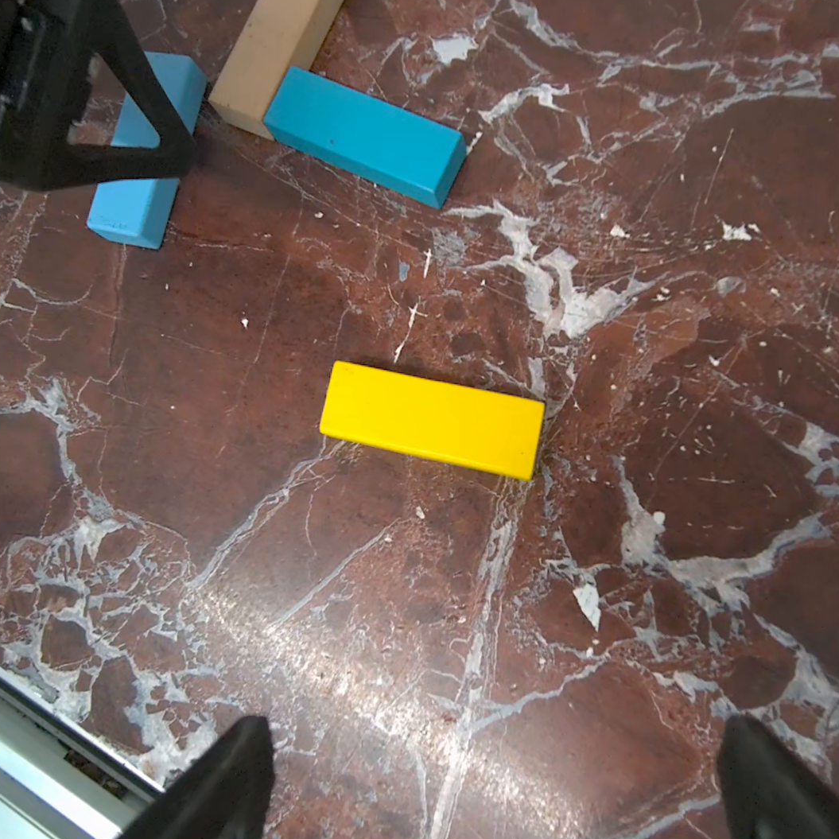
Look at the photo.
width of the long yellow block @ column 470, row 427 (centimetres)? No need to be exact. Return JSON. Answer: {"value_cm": 3}
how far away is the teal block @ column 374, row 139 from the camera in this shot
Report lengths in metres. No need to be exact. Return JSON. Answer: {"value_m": 0.24}
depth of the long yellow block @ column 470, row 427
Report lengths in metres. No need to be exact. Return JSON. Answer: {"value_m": 0.22}
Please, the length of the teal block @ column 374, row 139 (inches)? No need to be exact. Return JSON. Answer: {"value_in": 4}
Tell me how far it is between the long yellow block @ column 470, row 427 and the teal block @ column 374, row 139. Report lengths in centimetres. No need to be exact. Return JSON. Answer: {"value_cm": 13}
